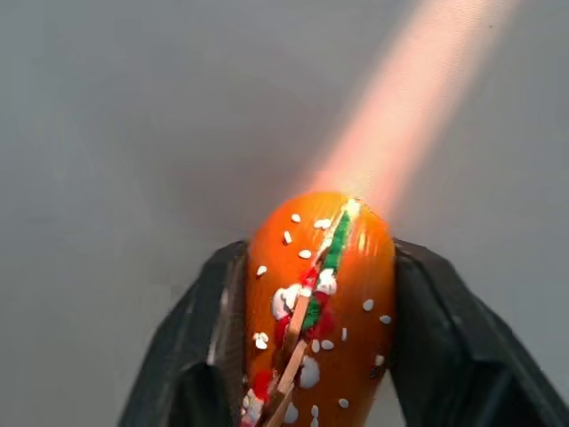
pixel (404, 269) or pixel (339, 17) farther away: Pixel (339, 17)
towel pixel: Towel not found
snack (x, y): (320, 302)
depth of pixel (363, 273): 0.08 metres
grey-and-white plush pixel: No grey-and-white plush visible
